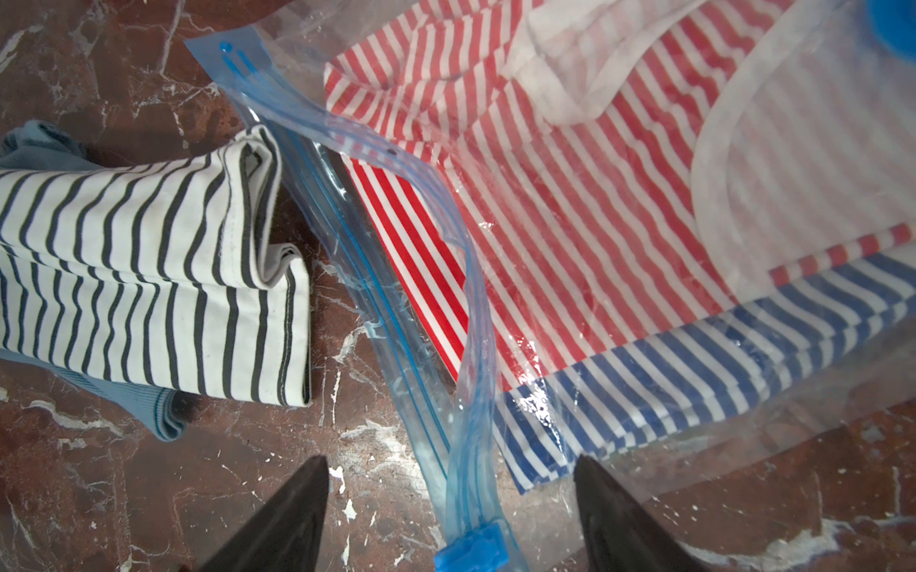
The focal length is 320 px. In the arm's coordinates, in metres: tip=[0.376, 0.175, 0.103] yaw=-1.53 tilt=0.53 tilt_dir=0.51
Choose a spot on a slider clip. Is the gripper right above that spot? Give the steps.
Slider clip: pixel (469, 549)
Spot straight below the gripper: (483, 398)
Gap right in the image ≈ -0.002 m
Gap up in the image ≈ -0.052 m
Image right, in the arm's axes = (cos(yaw), sin(yaw)) = (cos(-1.53), sin(-1.53)) = (0.041, -0.999)
Image up, in the arm's axes = (-sin(yaw), cos(yaw)) = (0.999, 0.041)
Move = gap right × image right + gap up × image up = -0.002 × (0.041, -0.999) + (-0.052) × (0.999, 0.041) = (-0.052, 0.000) m
New position = tip + move = (0.376, 0.175) + (-0.052, 0.000) = (0.324, 0.175) m
Length of the move = √((-0.052)² + 0.000²) = 0.052 m
Lined up (within 0.02 m)? 0.052 ≥ 0.02, so no
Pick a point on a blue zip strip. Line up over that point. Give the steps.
Blue zip strip: pixel (378, 276)
Spot straight below the gripper: (483, 398)
Gap right in the image ≈ -0.072 m
Gap up in the image ≈ 0.057 m
Image right, in the arm's axes = (cos(yaw), sin(yaw)) = (cos(-1.53), sin(-1.53)) = (0.041, -0.999)
Image up, in the arm's axes = (-sin(yaw), cos(yaw)) = (0.999, 0.041)
Move = gap right × image right + gap up × image up = -0.072 × (0.041, -0.999) + 0.057 × (0.999, 0.041) = (0.054, 0.074) m
New position = tip + move = (0.376, 0.175) + (0.054, 0.074) = (0.430, 0.249) m
Length of the move = √(0.054² + 0.074²) = 0.092 m
Lined up before the move (within 0.02 m)? 0.092 ≥ 0.02, so no
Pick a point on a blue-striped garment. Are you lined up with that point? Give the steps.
Blue-striped garment: pixel (719, 365)
Spot straight below the gripper: (483, 398)
Gap right in the image ≈ 0.100 m
Gap up in the image ≈ 0.020 m
Image right, in the arm's axes = (cos(yaw), sin(yaw)) = (cos(-1.53), sin(-1.53)) = (0.041, -0.999)
Image up, in the arm's axes = (-sin(yaw), cos(yaw)) = (0.999, 0.041)
Move = gap right × image right + gap up × image up = 0.100 × (0.041, -0.999) + 0.020 × (0.999, 0.041) = (0.024, -0.099) m
New position = tip + move = (0.376, 0.175) + (0.024, -0.099) = (0.400, 0.076) m
Length of the move = √(0.024² + (-0.099)²) = 0.102 m
Lined up (within 0.02 m)? 0.102 ≥ 0.02, so no
